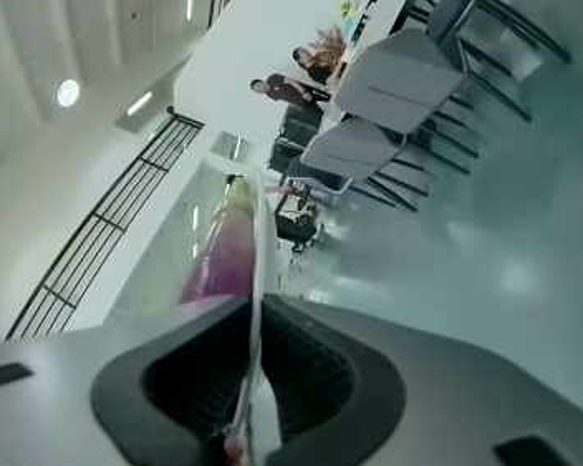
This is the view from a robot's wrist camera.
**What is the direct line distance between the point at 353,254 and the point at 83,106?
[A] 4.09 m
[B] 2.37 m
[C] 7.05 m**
C

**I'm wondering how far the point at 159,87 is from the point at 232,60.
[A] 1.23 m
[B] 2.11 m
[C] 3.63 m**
C

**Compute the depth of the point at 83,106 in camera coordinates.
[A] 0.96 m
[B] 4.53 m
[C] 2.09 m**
B

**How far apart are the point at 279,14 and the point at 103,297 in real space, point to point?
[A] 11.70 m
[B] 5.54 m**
B

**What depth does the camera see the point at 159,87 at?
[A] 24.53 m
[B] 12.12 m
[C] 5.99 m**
C

